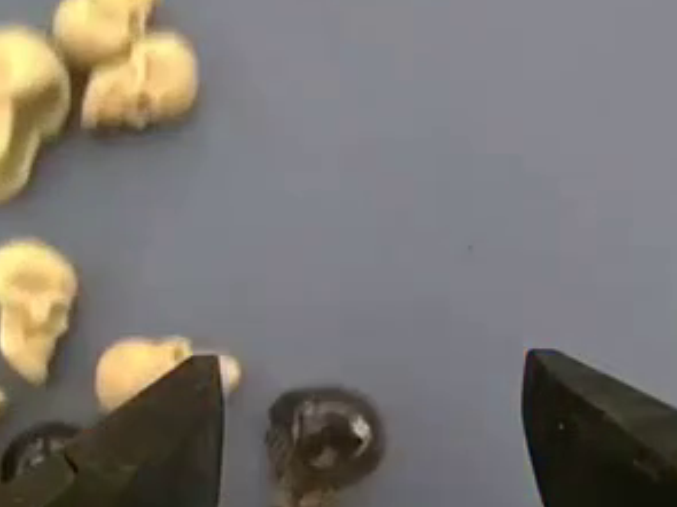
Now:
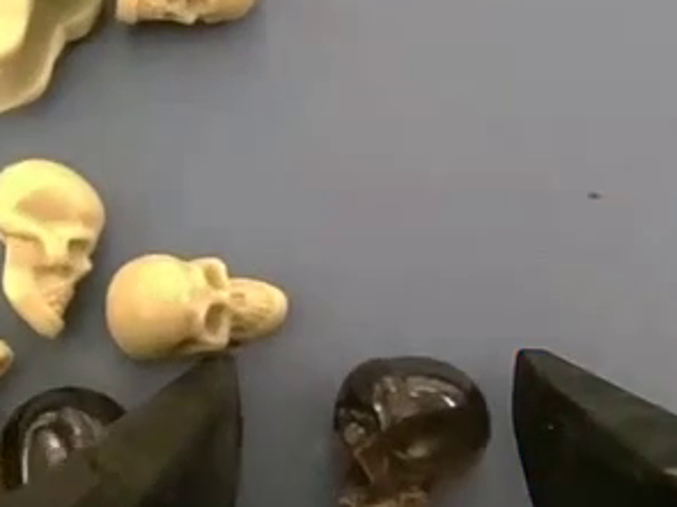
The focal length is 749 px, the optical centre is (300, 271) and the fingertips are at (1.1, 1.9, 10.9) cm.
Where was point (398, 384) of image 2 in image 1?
[313, 406]
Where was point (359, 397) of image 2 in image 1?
[282, 418]
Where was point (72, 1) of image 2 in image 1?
[45, 111]
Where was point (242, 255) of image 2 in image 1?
[191, 317]
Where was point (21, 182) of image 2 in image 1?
[10, 260]
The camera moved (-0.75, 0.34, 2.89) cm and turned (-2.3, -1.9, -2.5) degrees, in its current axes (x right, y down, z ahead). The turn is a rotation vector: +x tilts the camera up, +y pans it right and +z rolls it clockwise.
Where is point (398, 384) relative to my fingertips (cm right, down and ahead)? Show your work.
In image 1: (313, 406)
Lens distortion: small
Corrected for the turn = (313, 406) rotated by (2.3, 1.9, 2.5) degrees = (332, 376)
Shift in x = 332 - 398 = -66 px
Pixels from centre = 332 - 300 = 32 px
Depth = (focal length * move right - pixels from centre * move ahead) / shift = (749 * (-0.75) - 32 * 2.89) / (-66) = (-561.75 - 92.48) / (-66) = -654.23 / (-66) = 9.9 cm
Right of the camera = (x - centre x) * depth / focal length = (398 - 300) * 9.9 / 749 = 1.3 cm
Down from the camera = (y - centre y) * depth / focal length = (384 - 271) * 9.9 / 749 = 1.5 cm
From the fingertips = (right, down, depth) - fingertips = (1.3, 1.5, 9.9) - (1.1, 1.9, 10.9) = (0.2, -0.4, -1.0) cm
Between the fingers? yes
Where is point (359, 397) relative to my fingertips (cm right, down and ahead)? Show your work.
In image 1: (282, 418)
Lens distortion: small
Corrected for the turn = (282, 418) rotated by (2.3, 1.9, 2.5) degrees = (301, 387)
Shift in x = 301 - 359 = -58 px
Pixels from centre = 301 - 300 = 1 px
Depth = (focal length * move right - pixels from centre * move ahead) / shift = (749 * (-0.75) - 1 * 2.89) / (-58) = (-561.75 - 2.89) / (-58) = -564.64 / (-58) = 9.7 cm
Right of the camera = (x - centre x) * depth / focal length = (359 - 300) * 9.7 / 749 = 0.8 cm
Down from the camera = (y - centre y) * depth / focal length = (397 - 271) * 9.7 / 749 = 1.6 cm
From the fingertips = (right, down, depth) - fingertips = (0.8, 1.6, 9.7) - (1.1, 1.9, 10.9) = (-0.3, -0.3, -1.2) cm
Between the fingers? yes
